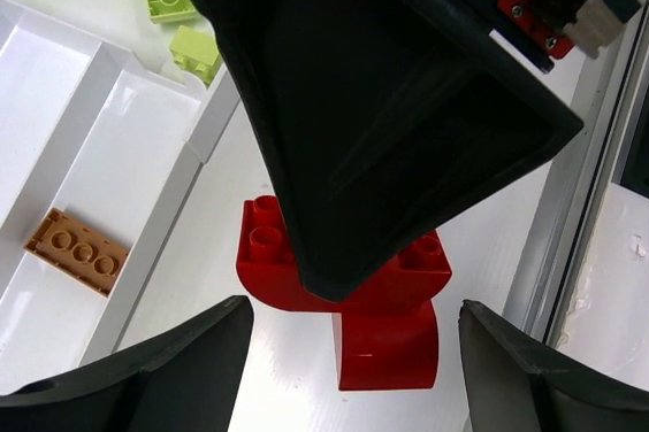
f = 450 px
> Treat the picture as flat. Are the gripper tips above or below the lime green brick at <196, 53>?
Below
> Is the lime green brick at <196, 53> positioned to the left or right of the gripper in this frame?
Left
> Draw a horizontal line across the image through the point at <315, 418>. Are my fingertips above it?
Yes
